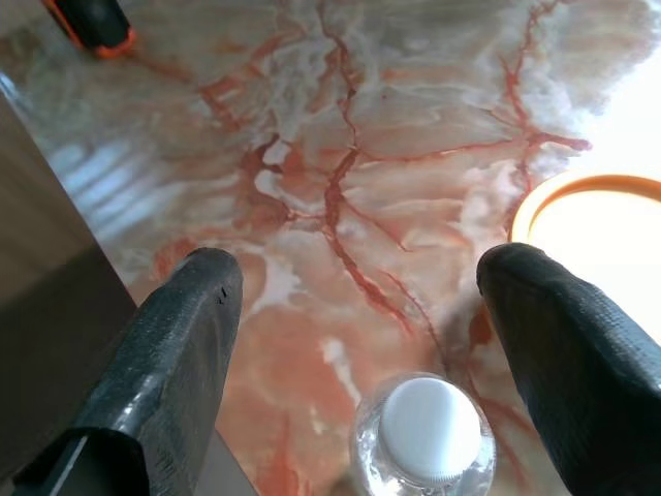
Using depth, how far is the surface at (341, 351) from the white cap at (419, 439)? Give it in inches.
6.2
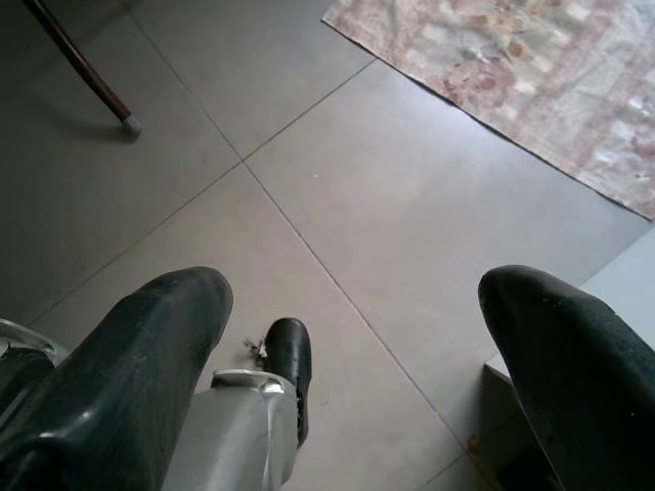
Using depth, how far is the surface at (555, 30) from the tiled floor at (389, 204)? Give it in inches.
16.3
